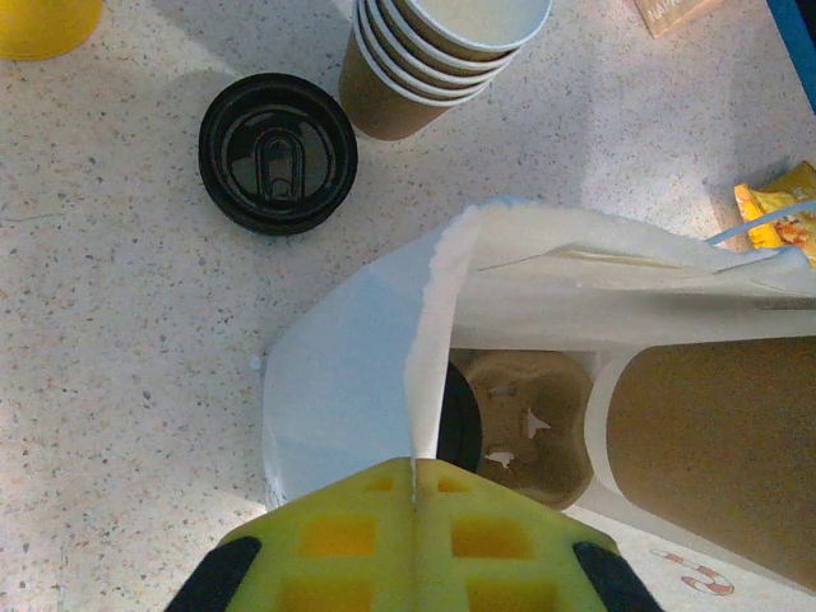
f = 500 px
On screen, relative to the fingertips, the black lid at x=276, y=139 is higher.
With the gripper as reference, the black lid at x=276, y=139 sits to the left.
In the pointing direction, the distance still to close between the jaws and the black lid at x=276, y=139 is 24.6 cm.
